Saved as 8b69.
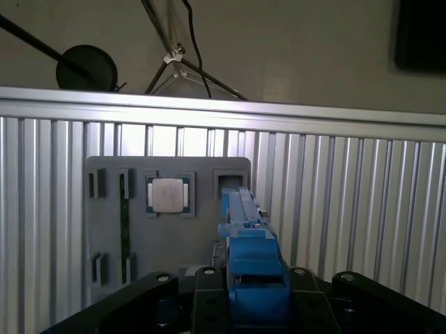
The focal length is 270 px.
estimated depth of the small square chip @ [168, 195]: 13.2 inches
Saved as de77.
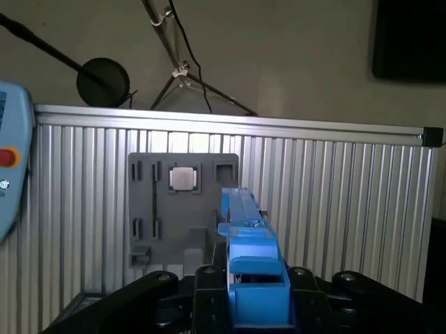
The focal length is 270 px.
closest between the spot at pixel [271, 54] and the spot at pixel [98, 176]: the spot at pixel [98, 176]
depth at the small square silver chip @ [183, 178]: 19.9 inches
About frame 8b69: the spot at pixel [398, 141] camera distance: 14.4 inches
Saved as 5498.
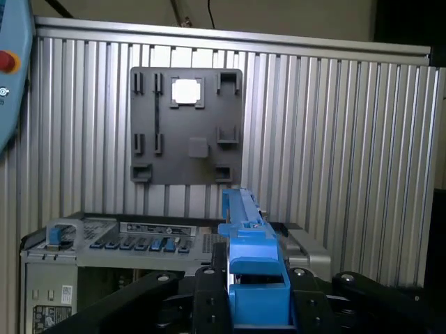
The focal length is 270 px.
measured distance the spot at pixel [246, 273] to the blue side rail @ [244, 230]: 0.8 inches
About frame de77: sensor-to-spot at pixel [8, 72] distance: 51.4 inches
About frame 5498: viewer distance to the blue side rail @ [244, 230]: 4.6 inches
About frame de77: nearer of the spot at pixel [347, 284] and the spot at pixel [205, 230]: the spot at pixel [347, 284]
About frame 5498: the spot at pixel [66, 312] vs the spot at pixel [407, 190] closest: the spot at pixel [66, 312]
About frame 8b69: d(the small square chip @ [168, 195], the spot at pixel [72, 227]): 5.4 inches
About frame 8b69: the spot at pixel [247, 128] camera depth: 14.0 inches
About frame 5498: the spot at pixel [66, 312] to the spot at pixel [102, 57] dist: 16.7 inches
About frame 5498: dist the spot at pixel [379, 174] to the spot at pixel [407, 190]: 2.7 inches
